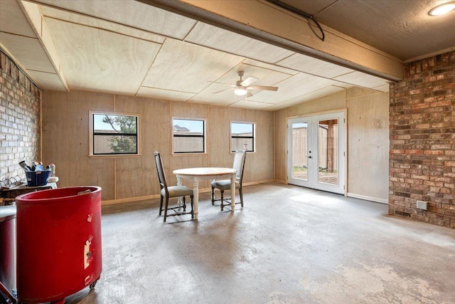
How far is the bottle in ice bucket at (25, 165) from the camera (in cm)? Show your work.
Edge pixels: (20, 161), (33, 170)
Real size ≈ 18.5 cm
Apparent size = √((33 - 20)² + (170 - 161)²) = 16 px
Focal length ≈ 220 px
Distance from the camera = focal length × real size / apparent size = 220 × 18.5 / 16 = 254.4 cm
